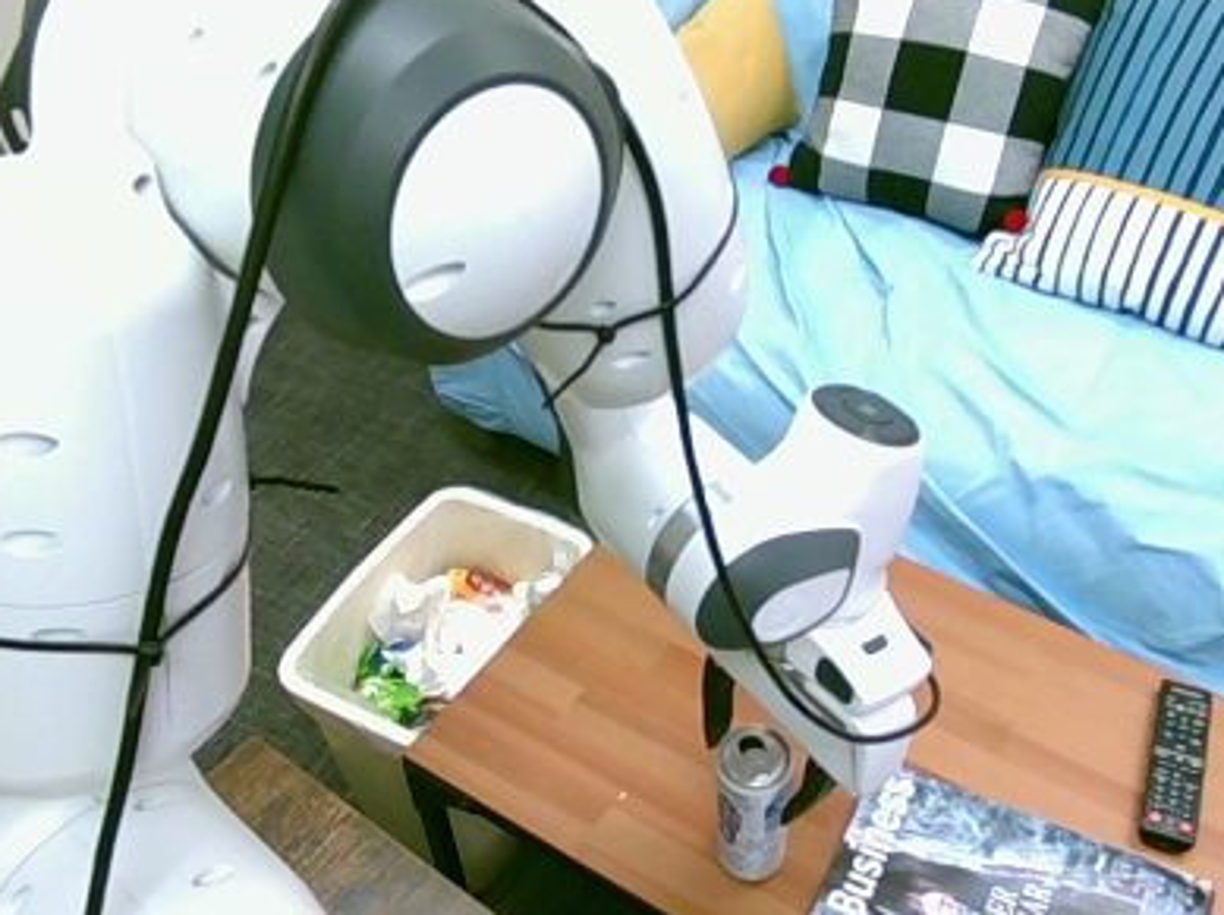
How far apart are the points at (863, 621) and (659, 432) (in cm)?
18.2
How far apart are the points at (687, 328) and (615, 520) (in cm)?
24.2
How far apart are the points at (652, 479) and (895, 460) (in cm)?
13.7
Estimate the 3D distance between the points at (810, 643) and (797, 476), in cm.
13.3
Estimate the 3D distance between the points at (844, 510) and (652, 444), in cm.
11.6
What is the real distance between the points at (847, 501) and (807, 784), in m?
0.260
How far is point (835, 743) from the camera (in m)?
0.819
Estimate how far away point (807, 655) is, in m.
0.782
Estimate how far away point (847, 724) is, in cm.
80.6
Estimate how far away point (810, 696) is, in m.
0.828
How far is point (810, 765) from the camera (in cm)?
86.2
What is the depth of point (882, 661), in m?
0.775
